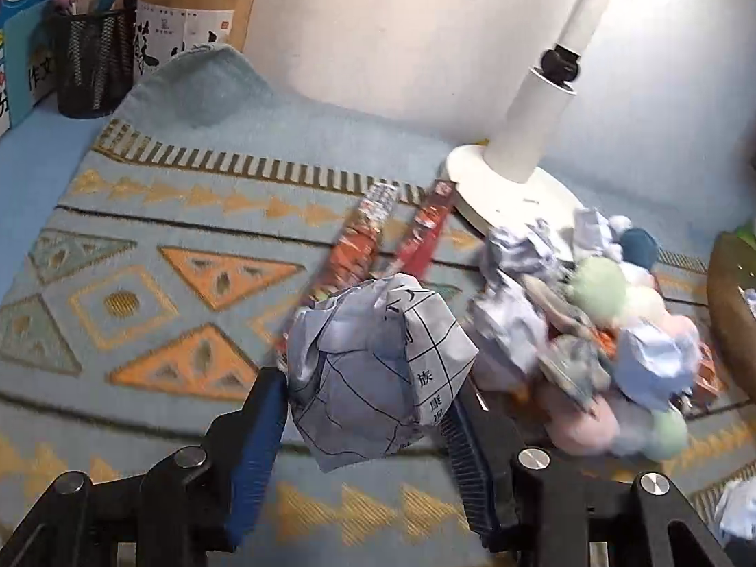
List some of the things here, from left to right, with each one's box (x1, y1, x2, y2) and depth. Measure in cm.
black mesh pen holder: [49, 9, 135, 119]; 26.2 cm
pastel plush toy: [535, 383, 619, 456]; 17.3 cm
pastel plush toy: [563, 256, 627, 329]; 23.7 cm
pastel plush toy: [607, 391, 654, 457]; 18.1 cm
pastel plush toy: [618, 228, 659, 271]; 26.2 cm
pastel plush toy: [618, 285, 669, 327]; 23.1 cm
pastel plush toy: [642, 406, 688, 461]; 18.1 cm

